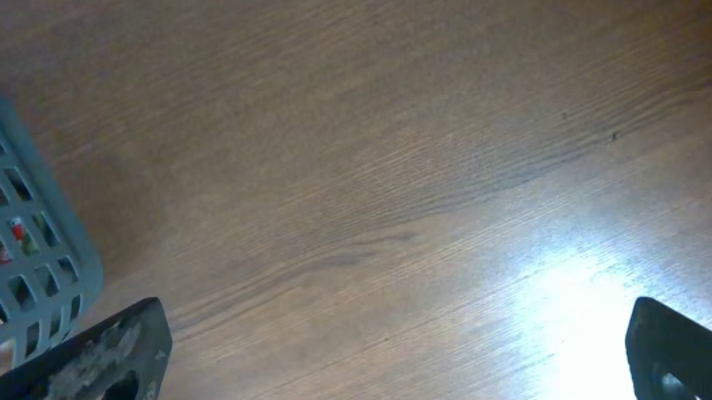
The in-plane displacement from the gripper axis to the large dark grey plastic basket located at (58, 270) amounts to 9.5 inches left and 4.9 inches down.
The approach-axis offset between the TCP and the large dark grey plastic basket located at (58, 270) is 6.7 inches.
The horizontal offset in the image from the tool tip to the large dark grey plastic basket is 9.5 inches left.
